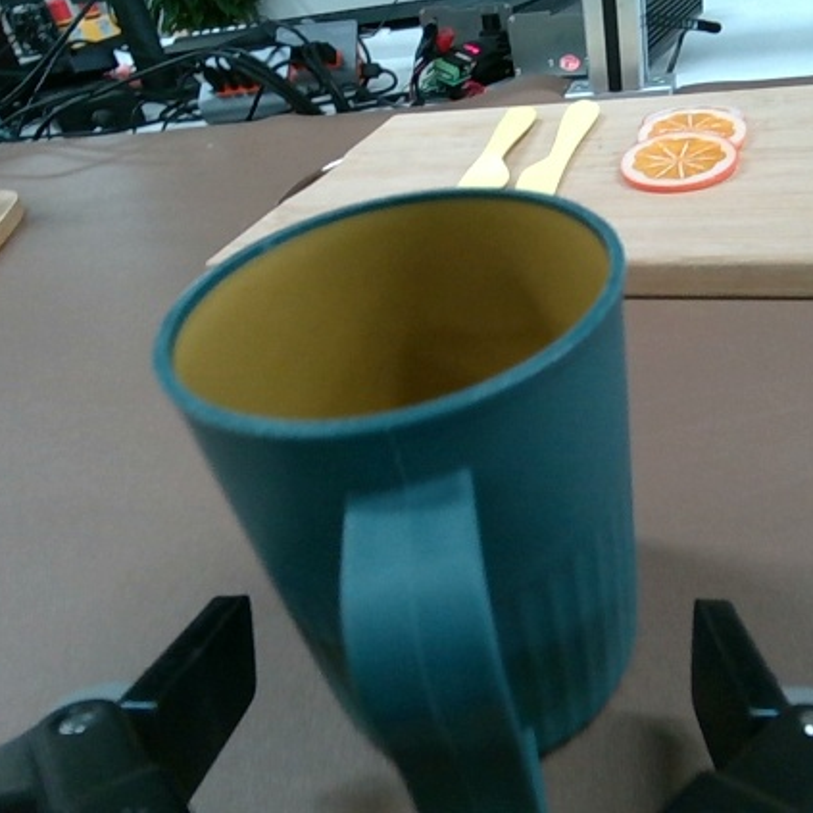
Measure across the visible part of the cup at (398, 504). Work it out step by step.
Actual size ~ 6.8 cm
Opposite edges: (235, 511), (630, 496)
Size in pixels = sqrt((630 - 235)**2 + (511 - 496)**2) = 395 px
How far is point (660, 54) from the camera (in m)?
0.687
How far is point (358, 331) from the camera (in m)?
0.170
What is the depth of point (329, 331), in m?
0.165
